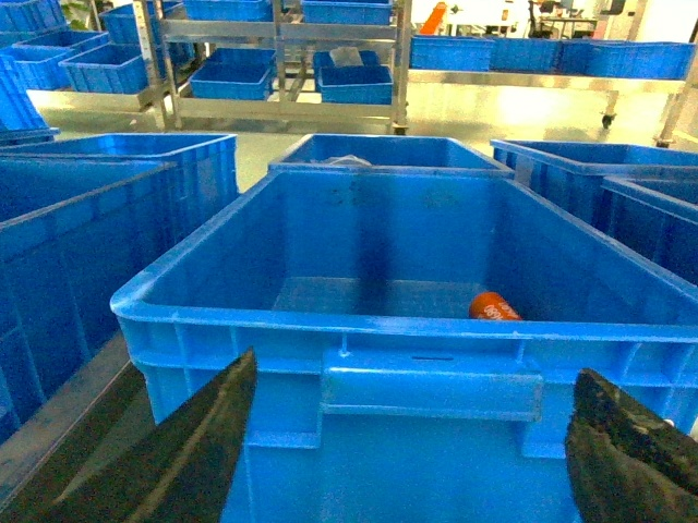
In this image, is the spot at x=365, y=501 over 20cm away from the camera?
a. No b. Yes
b
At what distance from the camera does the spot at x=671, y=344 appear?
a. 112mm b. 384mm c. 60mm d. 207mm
d
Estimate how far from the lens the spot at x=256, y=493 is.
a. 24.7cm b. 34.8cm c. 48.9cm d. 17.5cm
a
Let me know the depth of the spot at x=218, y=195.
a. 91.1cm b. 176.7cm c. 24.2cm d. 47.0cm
a
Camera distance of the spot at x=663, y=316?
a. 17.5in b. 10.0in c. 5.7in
b
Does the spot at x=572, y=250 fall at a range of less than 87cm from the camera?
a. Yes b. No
a
